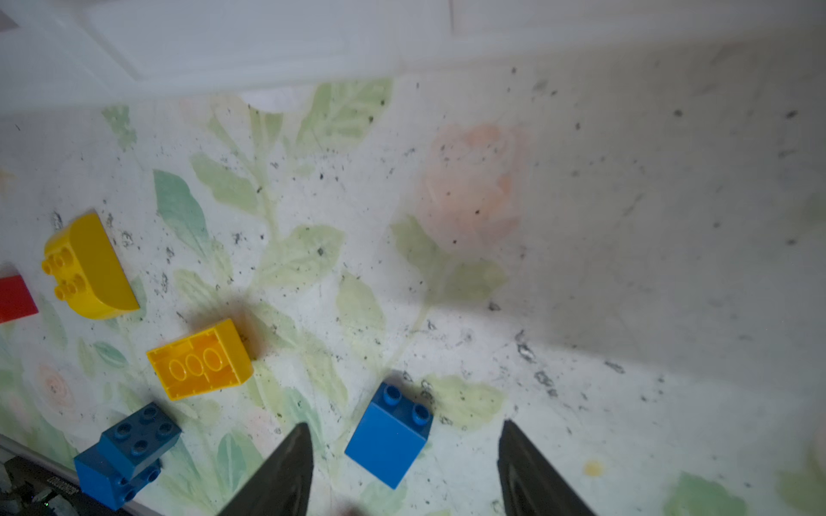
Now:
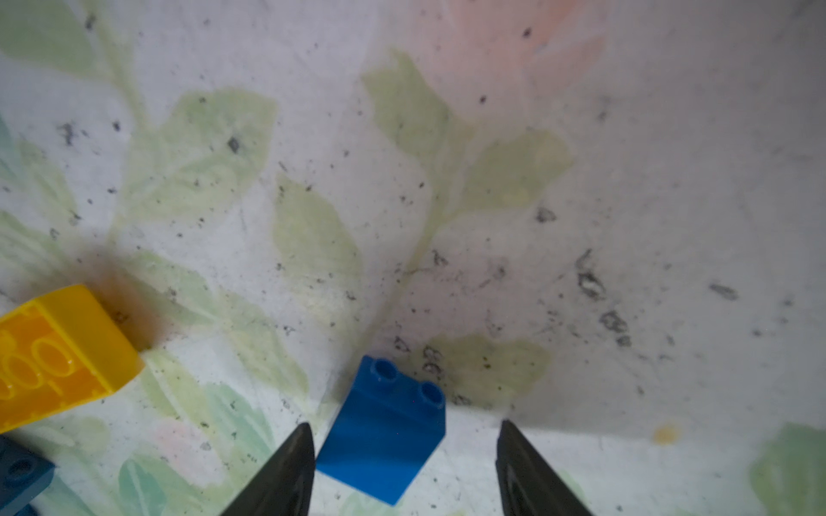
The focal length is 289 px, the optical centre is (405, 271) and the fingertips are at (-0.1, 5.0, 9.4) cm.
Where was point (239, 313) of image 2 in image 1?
[311, 344]
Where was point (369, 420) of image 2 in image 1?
[381, 426]
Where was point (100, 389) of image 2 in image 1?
[234, 381]
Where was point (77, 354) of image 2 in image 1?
[227, 359]
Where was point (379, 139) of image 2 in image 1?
[398, 256]
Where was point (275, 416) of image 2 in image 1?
[324, 415]
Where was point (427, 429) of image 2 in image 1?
[417, 437]
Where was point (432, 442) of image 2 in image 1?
[419, 447]
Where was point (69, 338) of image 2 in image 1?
[225, 349]
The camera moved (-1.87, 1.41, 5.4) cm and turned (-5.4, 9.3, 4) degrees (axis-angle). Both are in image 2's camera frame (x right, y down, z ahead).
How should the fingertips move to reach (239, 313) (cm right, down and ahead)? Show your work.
Same point in image 1: (311, 344)
Lens distortion: small
Corrected for the turn = (311, 344) rotated by (5.4, -9.3, -4) degrees = (263, 328)
Shift in x = 263 - 239 = 24 px
Pixels from centre = 263 - 405 = -142 px
Depth = (focal length * move right - pixels from centre * move ahead) / shift = (289 * (-1.87) - (-142) * 5.4) / 24 = (-540.43 - (-766.8)) / 24 = 226.37 / 24 = 9.4 cm
Right of the camera = (x - centre x) * depth / focal length = (239 - 405) * 9.4 / 289 = -5.4 cm
Down from the camera = (y - centre y) * depth / focal length = (313 - 271) * 9.4 / 289 = 1.4 cm
Offset = (right, down, depth) - fingertips = (-5.4, 1.4, 9.4) - (-0.1, 5.0, 9.4) = (-5.3, -3.6, 0.0) cm
Between the fingers? no
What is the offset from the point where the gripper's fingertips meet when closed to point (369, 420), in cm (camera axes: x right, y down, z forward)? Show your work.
Same point in image 1: (381, 426)
Lens distortion: small, but non-square pixels can throw off triangulation
Depth by eye ~ 8.7 cm
Right of the camera ~ -1.1 cm
Down from the camera ~ 4.2 cm
Offset = (right, down, depth) - fingertips = (-1.1, 4.2, 8.7) - (-0.1, 5.0, 9.4) = (-1.0, -0.8, -0.7) cm
Between the fingers? maybe
